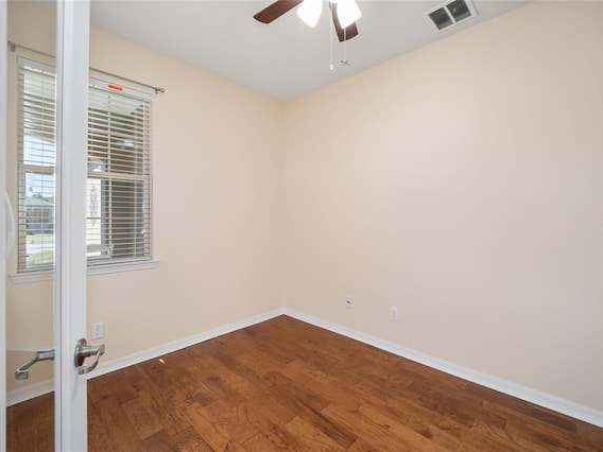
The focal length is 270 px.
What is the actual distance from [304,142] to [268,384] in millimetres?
2640

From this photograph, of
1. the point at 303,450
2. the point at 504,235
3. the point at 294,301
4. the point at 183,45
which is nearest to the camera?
the point at 303,450

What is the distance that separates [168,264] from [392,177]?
2.32 metres

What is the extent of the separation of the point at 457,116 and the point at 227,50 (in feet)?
6.87

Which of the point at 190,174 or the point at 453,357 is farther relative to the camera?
the point at 190,174

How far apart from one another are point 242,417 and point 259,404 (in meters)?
0.15

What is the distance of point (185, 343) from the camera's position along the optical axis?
2665mm

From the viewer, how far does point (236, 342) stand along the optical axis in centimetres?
276

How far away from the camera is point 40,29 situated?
708 millimetres

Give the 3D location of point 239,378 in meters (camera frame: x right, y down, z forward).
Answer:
(-0.50, 1.23, 2.15)

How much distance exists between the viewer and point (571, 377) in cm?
174

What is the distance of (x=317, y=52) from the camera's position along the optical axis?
2448 mm

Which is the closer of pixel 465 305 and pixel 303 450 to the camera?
pixel 303 450

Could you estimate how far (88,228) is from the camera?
84.3 inches

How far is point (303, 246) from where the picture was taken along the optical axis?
338 cm

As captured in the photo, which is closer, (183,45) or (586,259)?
(586,259)

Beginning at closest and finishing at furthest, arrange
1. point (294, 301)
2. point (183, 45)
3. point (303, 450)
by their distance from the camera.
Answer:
point (303, 450)
point (183, 45)
point (294, 301)

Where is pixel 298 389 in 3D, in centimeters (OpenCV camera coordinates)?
(-2, 124, 201)

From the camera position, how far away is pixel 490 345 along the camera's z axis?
2.04 metres

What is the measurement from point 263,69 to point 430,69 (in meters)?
1.59

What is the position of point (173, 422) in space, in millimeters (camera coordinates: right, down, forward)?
(-807, 1246, 1687)

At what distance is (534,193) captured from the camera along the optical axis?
1.86 m

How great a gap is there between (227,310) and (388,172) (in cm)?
228
